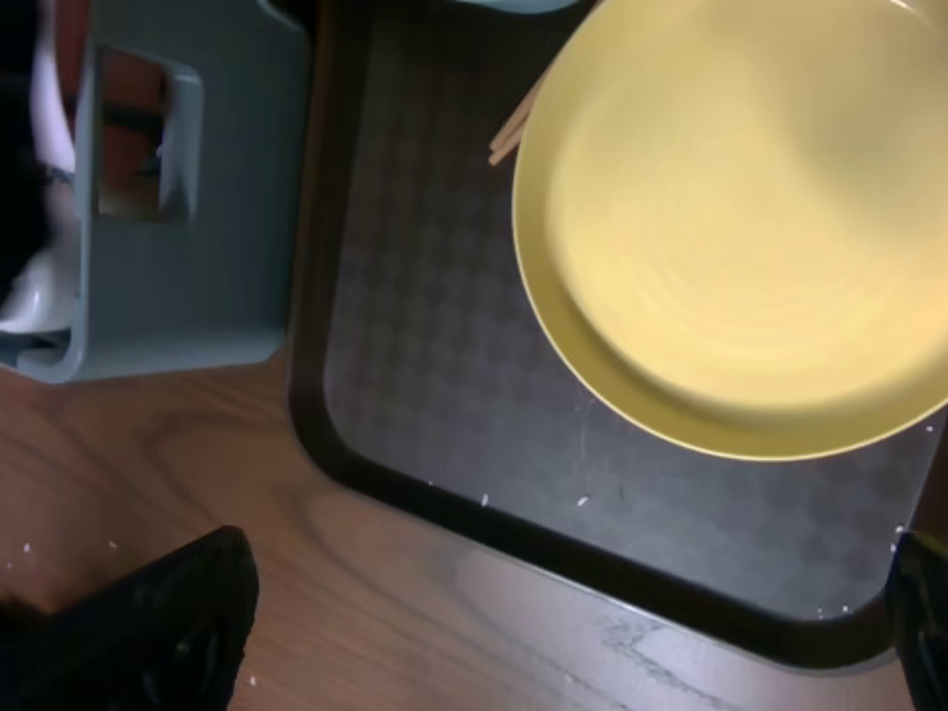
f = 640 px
| horizontal and vertical gripper correction for the yellow plate located at (794, 164) | Right by 8.5 cm, up by 3.6 cm. |
| depth of the yellow plate located at (794, 164) | 23.6 cm. |
| the black tray located at (447, 421) along-axis offset from the gripper tips | 19.0 cm. |
| the black tray located at (447, 421) L/R of the fingertips | Left. |
